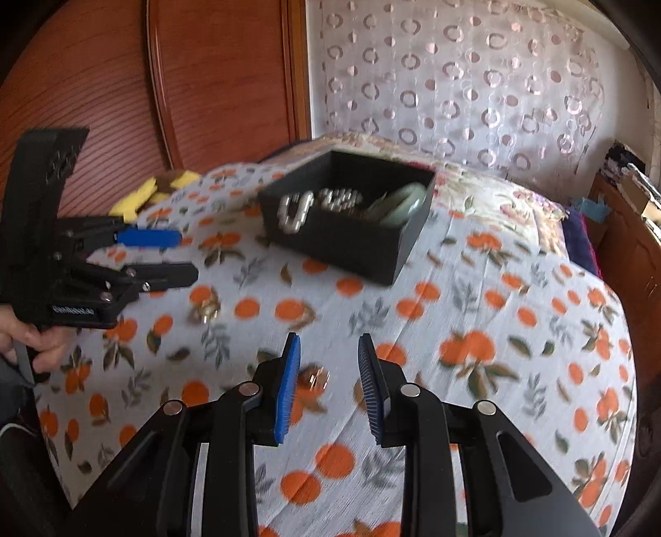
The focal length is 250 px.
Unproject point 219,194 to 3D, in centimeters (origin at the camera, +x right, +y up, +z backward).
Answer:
(-16.0, 12.3, -33.4)

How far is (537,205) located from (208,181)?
1.269m

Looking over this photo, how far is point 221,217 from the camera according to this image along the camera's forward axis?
286mm

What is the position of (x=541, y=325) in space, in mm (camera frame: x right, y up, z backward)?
(182, -40, -159)

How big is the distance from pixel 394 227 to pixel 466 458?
0.135 m

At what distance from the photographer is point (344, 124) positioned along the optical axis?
1955 millimetres

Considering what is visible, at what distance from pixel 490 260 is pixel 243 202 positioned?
0.298 metres

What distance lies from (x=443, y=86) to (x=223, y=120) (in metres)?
1.558

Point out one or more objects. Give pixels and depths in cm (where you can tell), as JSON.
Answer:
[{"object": "gold rings", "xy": [206, 310]}, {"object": "wooden wardrobe", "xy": [198, 83], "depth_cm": 64.4}]

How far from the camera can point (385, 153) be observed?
1.161 m

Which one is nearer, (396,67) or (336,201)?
(336,201)

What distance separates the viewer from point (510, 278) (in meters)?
0.198

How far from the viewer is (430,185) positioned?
0.666 feet

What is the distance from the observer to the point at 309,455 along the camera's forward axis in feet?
0.375

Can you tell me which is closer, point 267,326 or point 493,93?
point 267,326

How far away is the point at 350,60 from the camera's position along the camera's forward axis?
150.1 centimetres

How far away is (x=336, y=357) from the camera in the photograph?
15.8cm

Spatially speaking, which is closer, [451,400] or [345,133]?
[451,400]
